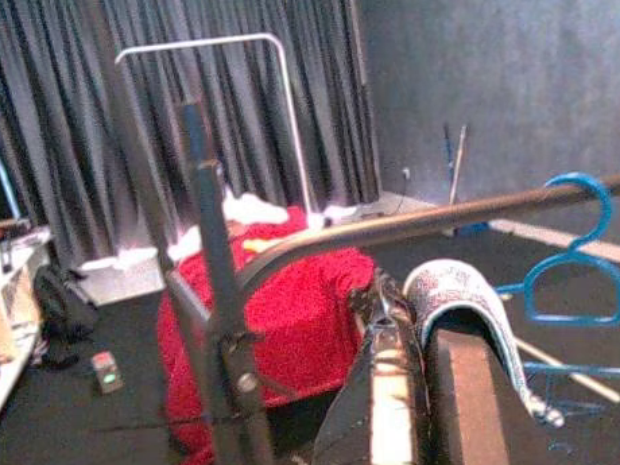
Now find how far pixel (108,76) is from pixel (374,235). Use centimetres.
about 59 centimetres

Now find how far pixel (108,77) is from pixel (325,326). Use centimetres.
about 87 centimetres

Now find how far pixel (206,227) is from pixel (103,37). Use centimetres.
about 55 centimetres

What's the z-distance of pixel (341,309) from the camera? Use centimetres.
about 149 centimetres

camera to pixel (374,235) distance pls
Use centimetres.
about 41 centimetres

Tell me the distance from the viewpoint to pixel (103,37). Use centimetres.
about 79 centimetres

